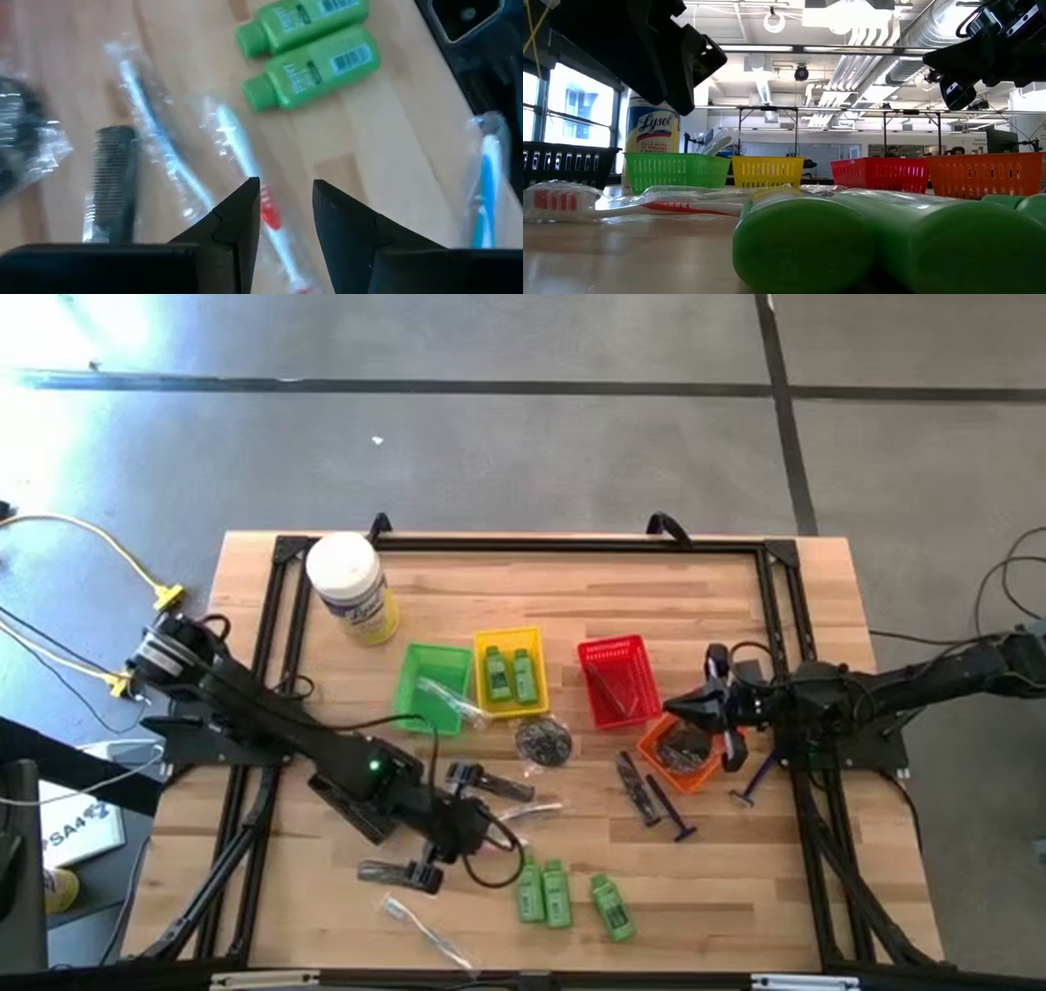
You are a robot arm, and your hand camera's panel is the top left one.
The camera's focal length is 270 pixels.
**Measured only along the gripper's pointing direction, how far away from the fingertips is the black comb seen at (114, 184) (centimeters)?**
7.2cm

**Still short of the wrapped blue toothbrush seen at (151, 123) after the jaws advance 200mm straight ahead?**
no

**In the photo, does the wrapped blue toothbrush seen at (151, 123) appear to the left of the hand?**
yes

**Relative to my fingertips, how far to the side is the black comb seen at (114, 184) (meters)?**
0.117m left

